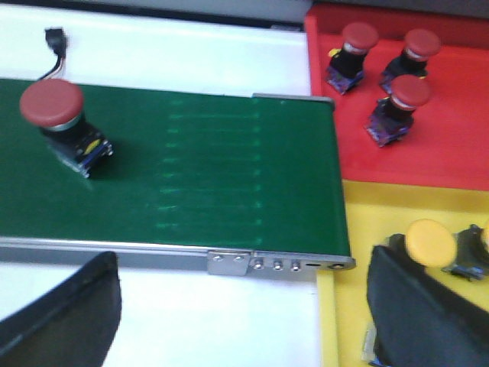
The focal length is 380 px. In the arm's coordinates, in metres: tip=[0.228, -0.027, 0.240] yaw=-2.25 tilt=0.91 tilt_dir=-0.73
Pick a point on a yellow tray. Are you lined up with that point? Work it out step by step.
Yellow tray: at (380, 209)
Where the gripper would land if it went straight down: (234, 357)
Offset right in the picture ≈ 0.148 m
Offset up in the picture ≈ 0.132 m
Picture right, in the arm's axes = (cos(yaw), sin(yaw)) = (cos(-2.25), sin(-2.25)) = (-0.628, -0.778)
Picture up, in the arm's axes = (-sin(yaw), cos(yaw)) = (0.778, -0.628)
Move = offset right · picture right + offset up · picture up = 0.148 · (-0.628, -0.778) + 0.132 · (0.778, -0.628) = (0.010, -0.198) m
Target = tip + move = (0.228, -0.027) + (0.010, -0.198) = (0.238, -0.225) m
Distance to move = √(0.010² + (-0.198)²) = 0.198 m
Lined up (within 0.02 m)? 0.198 ≥ 0.02, so no
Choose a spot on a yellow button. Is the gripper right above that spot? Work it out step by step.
Yellow button: at (430, 242)
Where the gripper would land if it went straight down: (234, 357)
Offset right in the picture ≈ 0.147 m
Offset up in the picture ≈ 0.070 m
Picture right, in the arm's axes = (cos(yaw), sin(yaw)) = (cos(-2.25), sin(-2.25)) = (-0.628, -0.778)
Picture up, in the arm's axes = (-sin(yaw), cos(yaw)) = (0.778, -0.628)
Move = offset right · picture right + offset up · picture up = 0.147 · (-0.628, -0.778) + 0.070 · (0.778, -0.628) = (-0.038, -0.158) m
Target = tip + move = (0.228, -0.027) + (-0.038, -0.158) = (0.190, -0.185) m
Distance to move = √((-0.038)² + (-0.158)²) = 0.163 m
Lined up (within 0.02 m)? 0.163 ≥ 0.02, so no
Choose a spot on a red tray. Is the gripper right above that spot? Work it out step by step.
Red tray: at (444, 152)
Where the gripper would land if it went straight down: (234, 357)
Offset right in the picture ≈ 0.231 m
Offset up in the picture ≈ 0.202 m
Picture right, in the arm's axes = (cos(yaw), sin(yaw)) = (cos(-2.25), sin(-2.25)) = (-0.628, -0.778)
Picture up, in the arm's axes = (-sin(yaw), cos(yaw)) = (0.778, -0.628)
Move = offset right · picture right + offset up · picture up = 0.231 · (-0.628, -0.778) + 0.202 · (0.778, -0.628) = (0.012, -0.307) m
Target = tip + move = (0.228, -0.027) + (0.012, -0.307) = (0.240, -0.334) m
Distance to move = √(0.012² + (-0.307)²) = 0.307 m
Lined up (within 0.02 m)? 0.307 ≥ 0.02, so no
